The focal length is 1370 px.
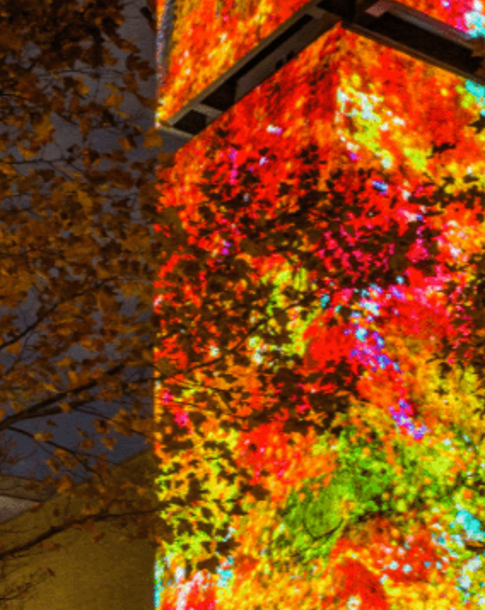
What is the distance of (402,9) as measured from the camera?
21.9m

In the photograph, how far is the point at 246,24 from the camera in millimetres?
23712

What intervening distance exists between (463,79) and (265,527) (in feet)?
26.8

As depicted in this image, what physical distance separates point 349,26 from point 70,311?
12.4 metres

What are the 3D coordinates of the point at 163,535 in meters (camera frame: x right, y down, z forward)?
(-0.66, 1.93, 11.60)

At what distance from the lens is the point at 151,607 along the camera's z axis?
83.6 feet

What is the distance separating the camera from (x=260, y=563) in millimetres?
21064

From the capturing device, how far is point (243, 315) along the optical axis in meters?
11.8

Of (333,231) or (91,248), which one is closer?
(91,248)

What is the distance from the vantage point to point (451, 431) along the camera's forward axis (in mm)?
20887

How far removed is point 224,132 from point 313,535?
7780 millimetres

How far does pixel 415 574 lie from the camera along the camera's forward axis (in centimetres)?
1967

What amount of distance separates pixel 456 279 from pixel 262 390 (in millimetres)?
10732

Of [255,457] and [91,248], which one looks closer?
[91,248]

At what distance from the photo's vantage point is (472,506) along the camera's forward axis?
67.7ft

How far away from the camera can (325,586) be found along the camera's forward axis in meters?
19.6

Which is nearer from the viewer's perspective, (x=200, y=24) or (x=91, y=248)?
(x=91, y=248)

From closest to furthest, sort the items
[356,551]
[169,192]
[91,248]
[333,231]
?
[91,248] → [333,231] → [356,551] → [169,192]

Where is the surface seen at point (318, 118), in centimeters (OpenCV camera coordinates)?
(120, -294, 2155)

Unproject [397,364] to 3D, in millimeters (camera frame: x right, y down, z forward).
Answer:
(2340, 906, 20638)

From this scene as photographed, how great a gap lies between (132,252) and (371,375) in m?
10.2

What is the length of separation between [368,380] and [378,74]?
503 centimetres

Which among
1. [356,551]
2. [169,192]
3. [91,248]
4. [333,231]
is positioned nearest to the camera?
[91,248]
